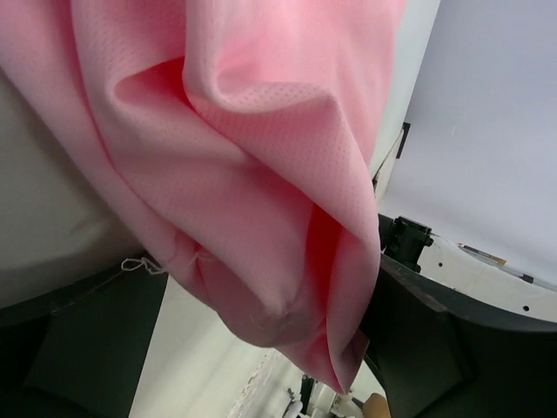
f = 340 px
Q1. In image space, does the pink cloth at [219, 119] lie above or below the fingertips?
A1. above

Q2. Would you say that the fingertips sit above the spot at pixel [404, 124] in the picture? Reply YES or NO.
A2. NO

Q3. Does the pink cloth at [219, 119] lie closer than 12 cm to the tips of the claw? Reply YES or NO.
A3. YES

